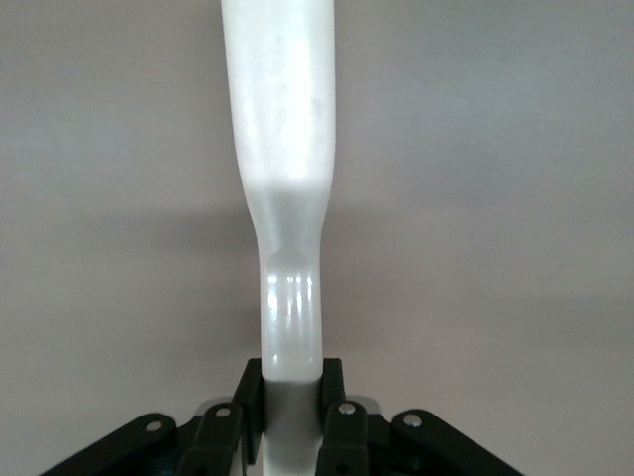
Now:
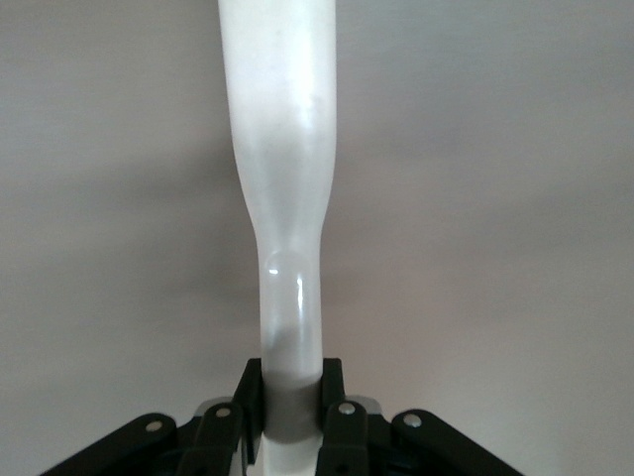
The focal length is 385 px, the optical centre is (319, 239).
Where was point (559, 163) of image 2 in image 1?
[591, 290]
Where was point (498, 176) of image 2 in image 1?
[528, 291]
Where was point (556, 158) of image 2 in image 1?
[588, 285]
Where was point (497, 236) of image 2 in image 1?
[521, 350]
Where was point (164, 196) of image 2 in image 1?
[211, 249]
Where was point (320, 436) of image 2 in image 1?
moved
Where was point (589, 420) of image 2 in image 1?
out of view
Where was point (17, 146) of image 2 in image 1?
[98, 182]
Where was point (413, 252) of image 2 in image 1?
[434, 349]
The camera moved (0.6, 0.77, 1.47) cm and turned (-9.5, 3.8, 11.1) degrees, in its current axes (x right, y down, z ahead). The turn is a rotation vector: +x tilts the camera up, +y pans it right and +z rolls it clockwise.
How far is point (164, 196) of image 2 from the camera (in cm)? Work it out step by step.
Same point in image 1: (211, 249)
Lens distortion: small
Corrected for the turn = (211, 249) rotated by (9.5, -3.8, -11.1) degrees = (180, 209)
Parallax in x = 180 - 164 = 16 px
Pixels from centre = 180 - 319 = -139 px
Depth = (focal length * move right - pixels from centre * move ahead) / parallax = (385 * 0.6 - (-139) * 1.47) / 16 = (231 - (-204.33)) / 16 = 435.33 / 16 = 27.2 cm
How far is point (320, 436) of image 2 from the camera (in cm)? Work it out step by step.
Same point in image 1: it moved, so can't triangulate
Depth: about 14.6 cm
